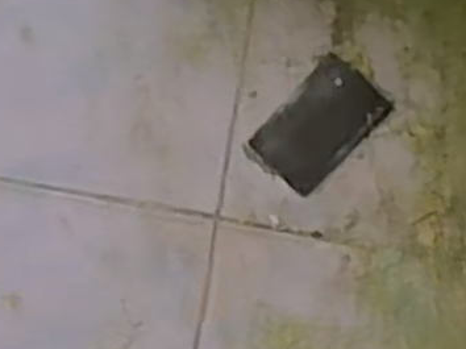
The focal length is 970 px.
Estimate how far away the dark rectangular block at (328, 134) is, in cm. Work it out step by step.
Endpoints: (362, 74), (271, 174)
True size: about 14.7 cm
Apparent size = sqrt((362 - 271)^2 + (174 - 74)^2) = 135 px
Depth = focal length * true size / apparent size = 970 * 14.7 / 135 = 105.6 cm
